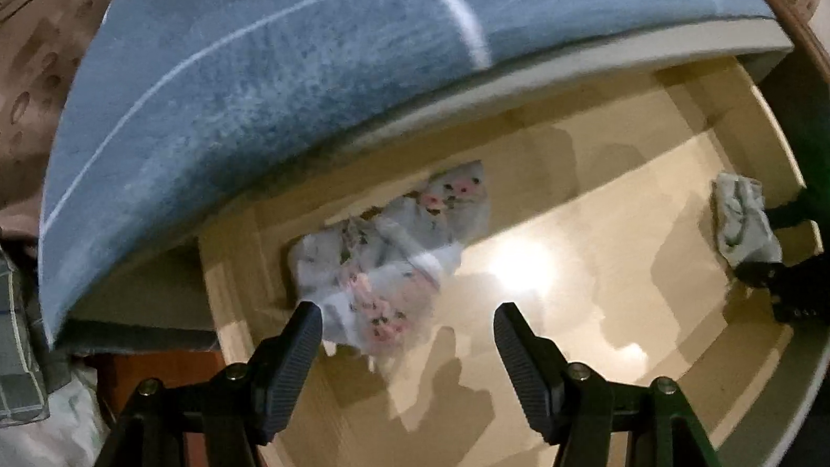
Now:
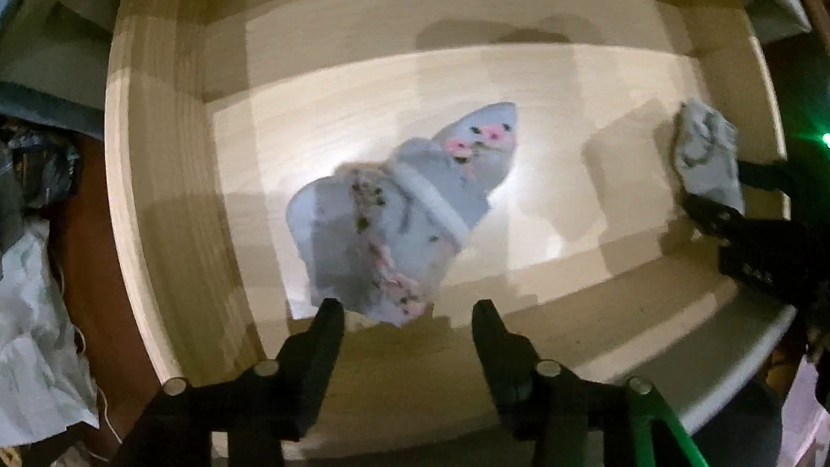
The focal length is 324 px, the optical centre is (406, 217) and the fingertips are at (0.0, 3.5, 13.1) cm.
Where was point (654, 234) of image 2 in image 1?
[716, 310]
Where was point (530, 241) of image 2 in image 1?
[621, 363]
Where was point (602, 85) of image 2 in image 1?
[649, 204]
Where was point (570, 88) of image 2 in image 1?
[626, 220]
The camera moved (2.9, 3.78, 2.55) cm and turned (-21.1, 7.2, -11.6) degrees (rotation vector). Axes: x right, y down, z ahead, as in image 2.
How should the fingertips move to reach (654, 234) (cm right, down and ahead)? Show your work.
In image 1: (716, 310)
Lens distortion: too large to triangulate
Estimated depth: about 17.3 cm
Right of the camera: about 16.8 cm
Down from the camera: about 1.1 cm
Offset = (right, down, depth) - fingertips = (16.8, 1.1, 17.3) - (0.0, 3.5, 13.1) = (16.8, -2.4, 4.2) cm
Between the fingers? no
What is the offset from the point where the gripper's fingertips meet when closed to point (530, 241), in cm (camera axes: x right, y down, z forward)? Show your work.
In image 1: (621, 363)
Lens distortion: too large to triangulate
Estimated depth: about 16.7 cm
Right of the camera: about 6.7 cm
Down from the camera: about 1.3 cm
Offset = (right, down, depth) - fingertips = (6.7, 1.3, 16.7) - (0.0, 3.5, 13.1) = (6.7, -2.2, 3.6) cm
Between the fingers? no
